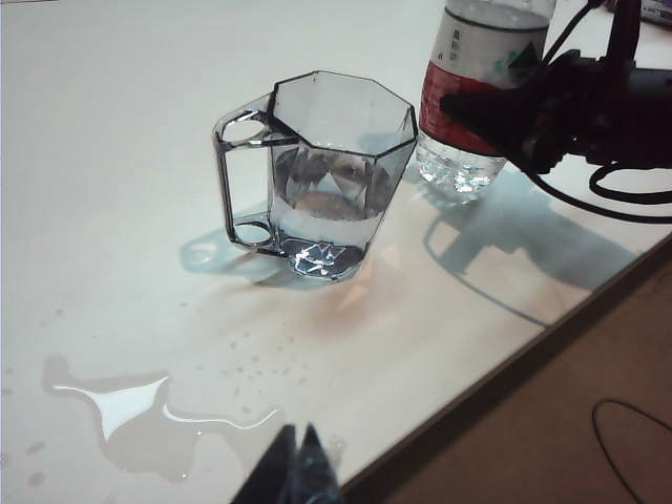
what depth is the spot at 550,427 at ~1.088 m
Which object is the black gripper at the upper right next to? It is next to the plastic bottle with the red and white label.
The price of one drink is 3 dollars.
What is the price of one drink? One drink costs 3 dollars.
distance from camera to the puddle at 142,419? ~0.229 m
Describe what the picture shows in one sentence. A clear faceted mug with some liquid in it stands on a white table beside a plastic bottle held by a black gripper, with spilled liquid in the foreground.
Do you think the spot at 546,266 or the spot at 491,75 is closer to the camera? the spot at 491,75
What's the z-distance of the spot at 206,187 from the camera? ~0.348 m
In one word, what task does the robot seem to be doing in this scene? Pouring
